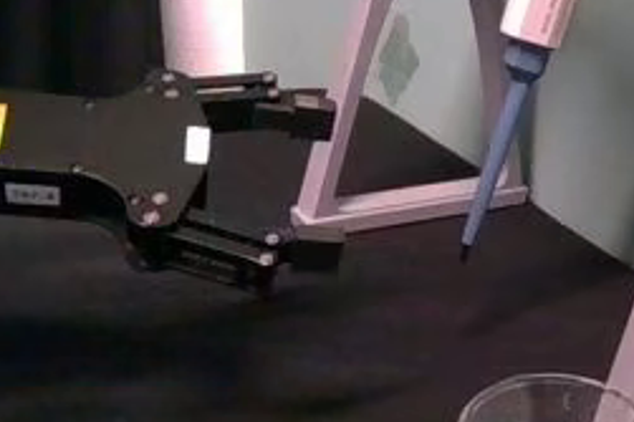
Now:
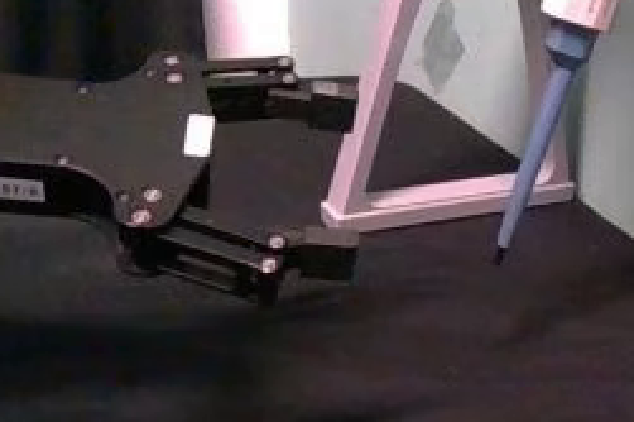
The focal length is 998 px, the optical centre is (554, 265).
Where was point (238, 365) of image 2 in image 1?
[224, 356]
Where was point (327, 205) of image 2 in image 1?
[296, 210]
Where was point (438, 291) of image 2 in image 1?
[404, 288]
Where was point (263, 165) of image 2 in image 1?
[237, 174]
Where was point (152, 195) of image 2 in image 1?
[160, 198]
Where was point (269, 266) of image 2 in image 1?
[266, 260]
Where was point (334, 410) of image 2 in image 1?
[316, 395]
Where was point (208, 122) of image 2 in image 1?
[204, 133]
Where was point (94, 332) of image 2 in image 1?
[87, 329]
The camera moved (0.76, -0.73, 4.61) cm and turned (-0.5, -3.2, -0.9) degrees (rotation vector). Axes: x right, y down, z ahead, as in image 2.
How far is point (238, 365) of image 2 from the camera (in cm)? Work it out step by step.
Match in image 1: (224, 356)
Lens distortion: small
Without the rotation = (224, 356) rotated by (0.5, 3.2, 0.9) degrees = (284, 341)
Disparity in x = 284 - 238 = 46 px
Pixels from centre = 284 - 554 = -270 px
Depth = (focal length * move right - pixels from centre * move ahead) / disparity = (998 * 0.76 - (-270) * 4.61) / 46 = (758.48 - (-1244.7)) / 46 = 2003.18 / 46 = 43.5 cm
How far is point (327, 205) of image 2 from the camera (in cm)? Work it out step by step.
Match in image 1: (296, 210)
Lens distortion: small
Without the rotation = (296, 210) rotated by (0.5, 3.2, 0.9) degrees = (356, 198)
Disparity in x = 356 - 327 = 29 px
Pixels from centre = 356 - 554 = -198 px
Depth = (focal length * move right - pixels from centre * move ahead) / disparity = (998 * 0.76 - (-198) * 4.61) / 29 = (758.48 - (-912.78)) / 29 = 1671.26 / 29 = 57.6 cm
